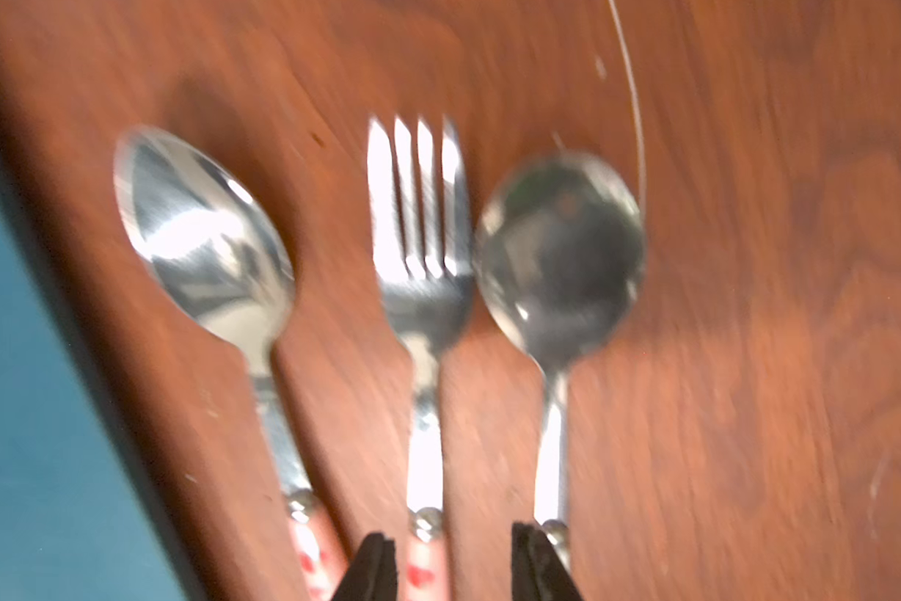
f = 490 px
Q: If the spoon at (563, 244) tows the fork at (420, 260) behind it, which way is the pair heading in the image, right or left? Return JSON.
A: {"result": "right"}
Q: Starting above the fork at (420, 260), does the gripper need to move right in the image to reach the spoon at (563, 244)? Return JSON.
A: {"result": "yes"}
